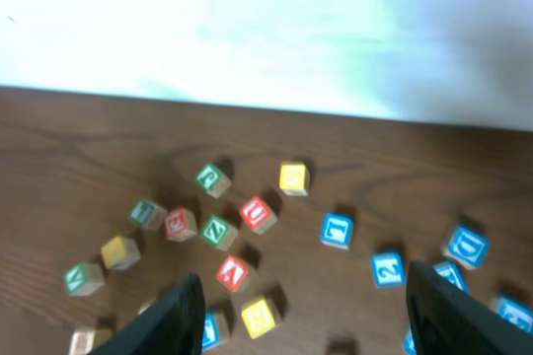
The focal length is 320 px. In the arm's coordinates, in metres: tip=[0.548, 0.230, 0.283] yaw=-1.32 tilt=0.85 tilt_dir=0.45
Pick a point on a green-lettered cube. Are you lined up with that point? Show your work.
Green-lettered cube: pixel (220, 232)
Where the gripper would land if it went straight down: (353, 307)
Gap right in the picture ≈ -0.150 m
Gap up in the picture ≈ 0.082 m
Picture right, in the arm's axes = (cos(yaw), sin(yaw)) = (cos(-1.32), sin(-1.32)) = (0.248, -0.969)
Picture up, in the arm's axes = (-sin(yaw), cos(yaw)) = (0.969, 0.248)
Move = gap right × picture right + gap up × picture up = -0.150 × (0.248, -0.969) + 0.082 × (0.969, 0.248) = (0.042, 0.166) m
Target = tip + move = (0.548, 0.230) + (0.042, 0.166) = (0.590, 0.396) m
Distance to move = √(0.042² + 0.166²) = 0.171 m
Lined up (within 0.02 m)? 0.171 ≥ 0.02, so no
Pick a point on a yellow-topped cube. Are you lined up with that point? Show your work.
Yellow-topped cube: pixel (294, 173)
Where the gripper would land if it went straight down: (353, 307)
Gap right in the picture ≈ -0.059 m
Gap up in the picture ≈ 0.149 m
Picture right, in the arm's axes = (cos(yaw), sin(yaw)) = (cos(-1.32), sin(-1.32)) = (0.248, -0.969)
Picture up, in the arm's axes = (-sin(yaw), cos(yaw)) = (0.969, 0.248)
Move = gap right × picture right + gap up × picture up = -0.059 × (0.248, -0.969) + 0.149 × (0.969, 0.248) = (0.130, 0.094) m
Target = tip + move = (0.548, 0.230) + (0.130, 0.094) = (0.678, 0.324) m
Distance to move = √(0.130² + 0.094²) = 0.160 m
Lined up (within 0.02 m)? 0.160 ≥ 0.02, so no
